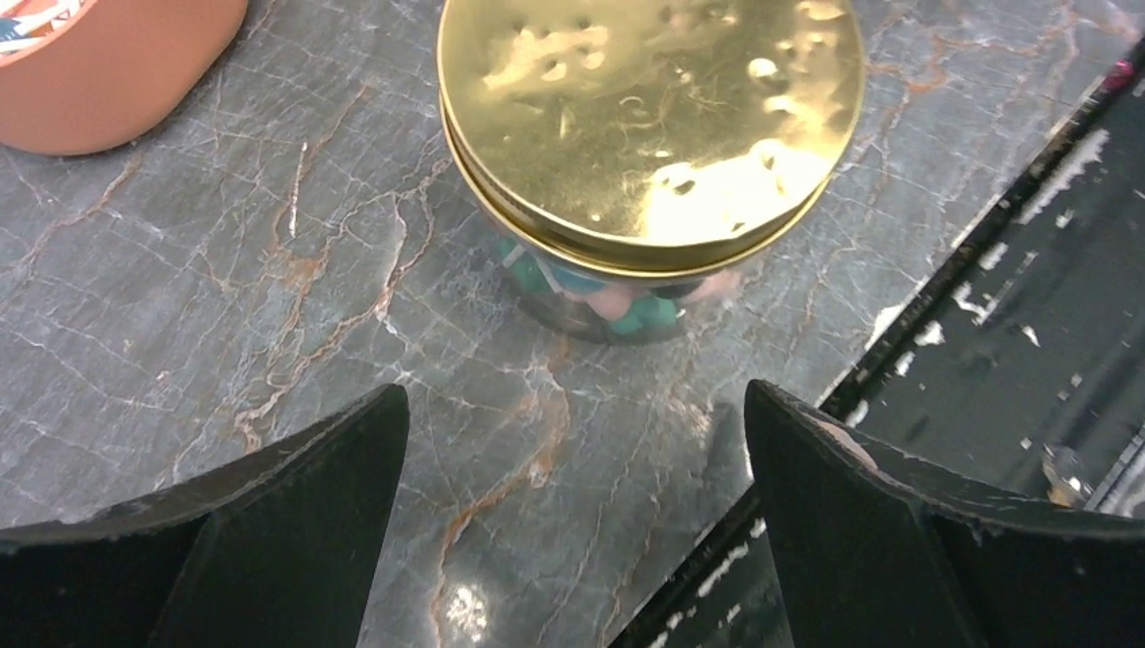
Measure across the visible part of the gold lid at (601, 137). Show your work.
Actual span ~ 7.3 cm
Edge pixels: (450, 137), (848, 137)
Span in the image = 848 - 450 = 398 px
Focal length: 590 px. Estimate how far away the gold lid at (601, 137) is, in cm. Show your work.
Depth = focal length * actual span / span in the image = 590 * 7.3 / 398 = 10.8 cm
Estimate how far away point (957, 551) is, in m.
0.066
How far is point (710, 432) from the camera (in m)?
0.160
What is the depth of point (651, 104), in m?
0.105
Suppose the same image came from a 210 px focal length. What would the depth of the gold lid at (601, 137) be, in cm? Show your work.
Depth = focal length * actual span / span in the image = 210 * 7.3 / 398 = 3.9 cm
